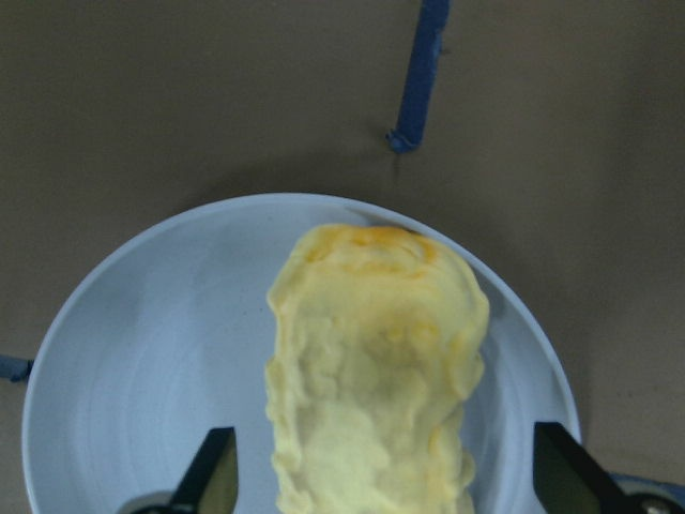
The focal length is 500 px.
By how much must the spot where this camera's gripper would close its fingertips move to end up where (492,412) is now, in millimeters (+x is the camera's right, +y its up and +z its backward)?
(45, -2, -31)

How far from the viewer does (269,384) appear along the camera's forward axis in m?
0.156

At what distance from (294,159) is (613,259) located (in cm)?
12.5

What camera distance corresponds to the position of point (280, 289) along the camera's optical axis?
150 mm

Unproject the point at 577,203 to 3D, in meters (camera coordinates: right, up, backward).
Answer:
(0.086, 0.020, -0.184)

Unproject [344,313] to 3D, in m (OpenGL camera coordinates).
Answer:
(0.000, -0.016, -0.142)

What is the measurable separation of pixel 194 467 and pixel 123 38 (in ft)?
0.504

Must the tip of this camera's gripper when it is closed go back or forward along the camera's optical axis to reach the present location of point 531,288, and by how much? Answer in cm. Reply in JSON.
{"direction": "forward", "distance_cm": 2.8}

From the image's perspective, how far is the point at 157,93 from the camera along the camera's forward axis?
7.35 inches

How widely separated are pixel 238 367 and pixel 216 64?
0.116 m

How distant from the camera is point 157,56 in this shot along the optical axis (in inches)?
7.28

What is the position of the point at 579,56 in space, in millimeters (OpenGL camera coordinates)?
(83, 71, -176)

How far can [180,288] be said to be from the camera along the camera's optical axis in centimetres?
18.9

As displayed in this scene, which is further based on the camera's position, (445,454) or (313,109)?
(313,109)

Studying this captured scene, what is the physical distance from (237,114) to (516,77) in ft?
0.337

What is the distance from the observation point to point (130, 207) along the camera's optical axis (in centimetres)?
19.4

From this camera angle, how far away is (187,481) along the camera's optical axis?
0.382 feet

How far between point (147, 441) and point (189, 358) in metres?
0.040

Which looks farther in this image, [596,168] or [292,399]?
[596,168]

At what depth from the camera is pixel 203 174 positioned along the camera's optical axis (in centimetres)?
19.0

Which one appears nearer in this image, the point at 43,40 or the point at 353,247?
the point at 353,247

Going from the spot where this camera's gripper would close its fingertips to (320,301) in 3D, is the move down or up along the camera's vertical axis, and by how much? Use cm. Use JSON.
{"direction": "up", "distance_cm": 4.5}

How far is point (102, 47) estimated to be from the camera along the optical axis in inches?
7.30

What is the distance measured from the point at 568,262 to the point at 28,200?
0.210 m

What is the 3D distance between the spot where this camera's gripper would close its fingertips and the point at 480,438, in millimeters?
54
